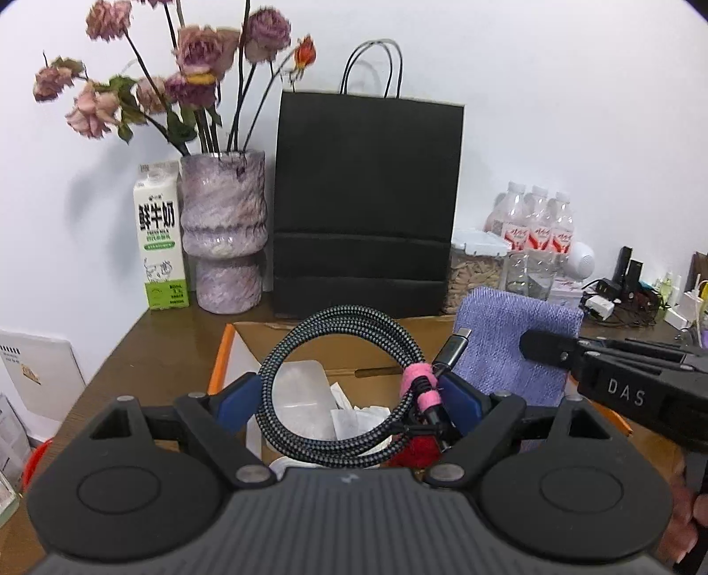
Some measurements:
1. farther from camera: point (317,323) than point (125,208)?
no
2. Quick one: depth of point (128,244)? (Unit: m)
0.53
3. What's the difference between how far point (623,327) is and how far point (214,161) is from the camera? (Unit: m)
0.13
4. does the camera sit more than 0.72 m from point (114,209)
no
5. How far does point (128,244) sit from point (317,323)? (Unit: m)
0.56
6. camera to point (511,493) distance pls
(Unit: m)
0.05
